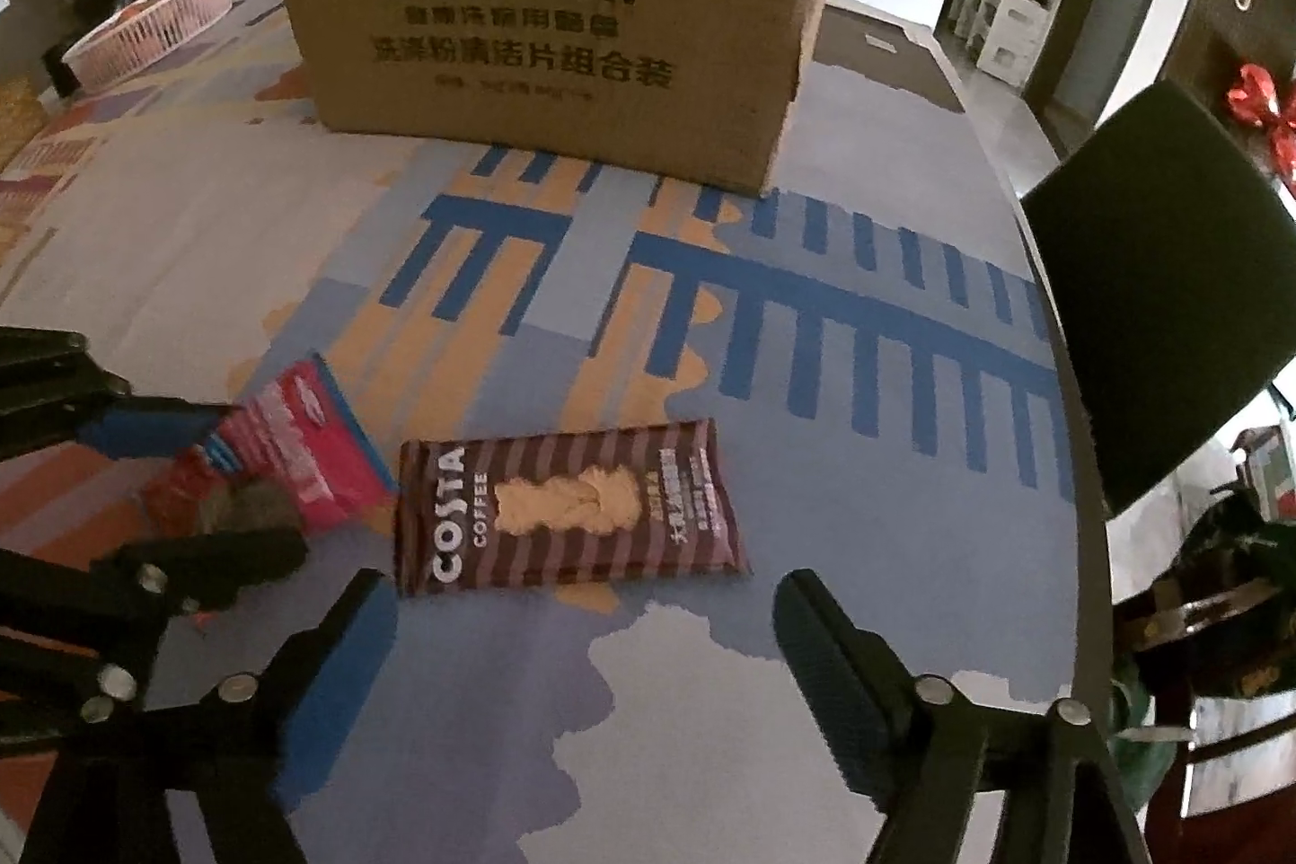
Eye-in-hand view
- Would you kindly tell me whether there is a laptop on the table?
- No, there isn't.
- How long would the brown striped Costa Coffee packet at x=569, y=515 be if I held it up to a ruler?
- Roughly 9.1 centimeters.
- the brown striped Costa Coffee packet at x=569, y=515 how wide
- Roughly 4.1 centimeters.
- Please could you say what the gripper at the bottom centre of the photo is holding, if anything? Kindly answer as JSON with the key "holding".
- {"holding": null}
- I want to know how far the brown striped Costa Coffee packet at x=569, y=515 is from the object at x=560, y=17.
- Roughly 17.5 centimeters.
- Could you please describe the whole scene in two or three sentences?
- A table covered with a colourful patterned cloth holds a brown striped snack packet, with a cardboard box printed with Chinese characters behind it. Black gripper fingers with blue pads reach in from the bottom, and another gripper at the left is by a red and pink packet. A dark chair back stands to the right of the table.
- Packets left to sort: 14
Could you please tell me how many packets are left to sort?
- 14 packets
